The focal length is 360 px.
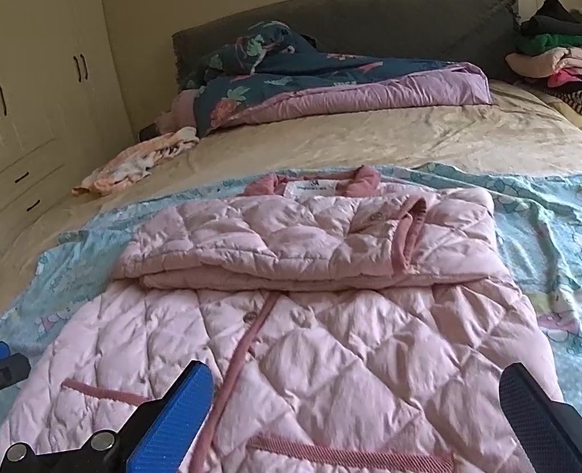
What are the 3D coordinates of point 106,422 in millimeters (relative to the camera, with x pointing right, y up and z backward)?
(-172, -155, -252)

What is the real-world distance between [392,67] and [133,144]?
237.2 centimetres

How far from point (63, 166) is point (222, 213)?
2.314 meters

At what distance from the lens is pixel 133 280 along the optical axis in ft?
1.546

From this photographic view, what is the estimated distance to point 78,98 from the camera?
7.194 feet

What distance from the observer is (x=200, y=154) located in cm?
121.0

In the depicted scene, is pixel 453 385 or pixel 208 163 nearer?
pixel 453 385

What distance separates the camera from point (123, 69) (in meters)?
2.497

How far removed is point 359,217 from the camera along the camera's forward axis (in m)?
0.412

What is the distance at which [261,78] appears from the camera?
1435 millimetres

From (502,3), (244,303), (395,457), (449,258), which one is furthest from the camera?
(502,3)

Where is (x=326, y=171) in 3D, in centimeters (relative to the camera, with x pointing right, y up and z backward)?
(6.8, 12.8, -68.7)

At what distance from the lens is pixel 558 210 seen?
1.381ft

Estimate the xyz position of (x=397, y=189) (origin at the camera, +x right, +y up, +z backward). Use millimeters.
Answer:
(161, 74, -526)

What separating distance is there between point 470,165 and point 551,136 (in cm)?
33.3

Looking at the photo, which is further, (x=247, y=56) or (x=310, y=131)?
(x=247, y=56)

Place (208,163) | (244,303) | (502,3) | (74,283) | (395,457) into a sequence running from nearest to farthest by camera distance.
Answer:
(395,457)
(244,303)
(74,283)
(208,163)
(502,3)

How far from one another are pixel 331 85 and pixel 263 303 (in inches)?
44.80

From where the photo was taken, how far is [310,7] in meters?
1.804

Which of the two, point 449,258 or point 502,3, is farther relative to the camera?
point 502,3

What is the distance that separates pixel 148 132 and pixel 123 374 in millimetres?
2343

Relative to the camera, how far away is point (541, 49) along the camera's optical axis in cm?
118.1

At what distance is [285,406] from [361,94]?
47.51 inches
